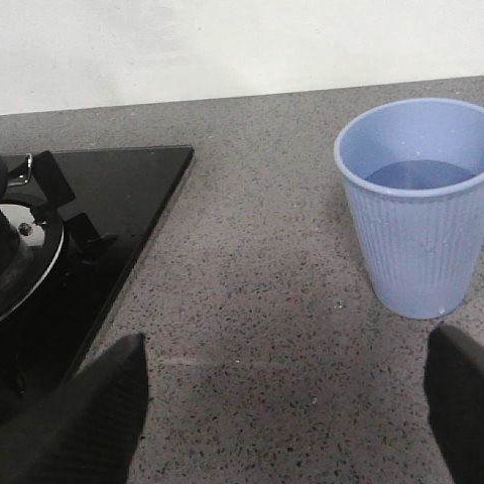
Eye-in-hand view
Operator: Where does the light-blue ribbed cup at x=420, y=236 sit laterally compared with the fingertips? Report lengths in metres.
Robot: Something like 0.063 m right.
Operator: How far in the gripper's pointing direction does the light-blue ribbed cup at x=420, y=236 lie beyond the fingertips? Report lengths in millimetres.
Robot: I'd say 116 mm.
